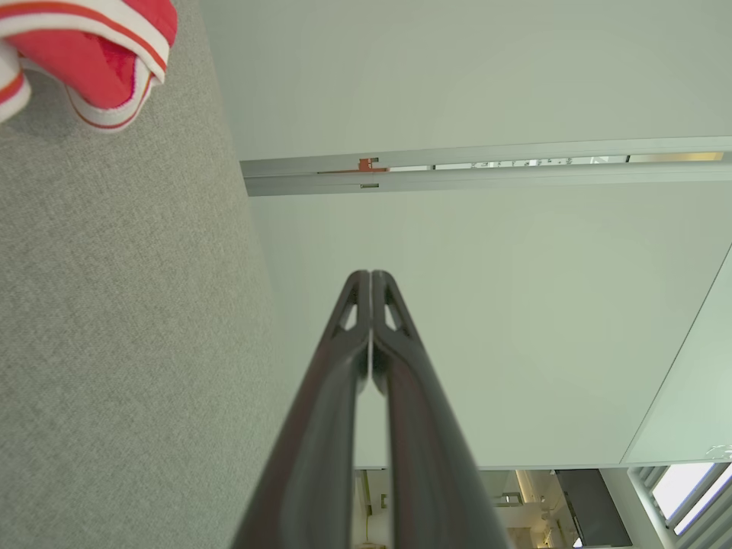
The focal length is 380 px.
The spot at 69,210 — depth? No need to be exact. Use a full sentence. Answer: The spot at 69,210 sits 7 inches from the camera.
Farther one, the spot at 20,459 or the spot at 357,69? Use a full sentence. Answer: Ranking the spot at 20,459 and the spot at 357,69 by depth, the farther comes out as the spot at 357,69.
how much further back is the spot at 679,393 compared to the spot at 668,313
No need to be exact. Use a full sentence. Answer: Behind the spot at 668,313, at a greater camera distance, sits the spot at 679,393, by 5 inches.
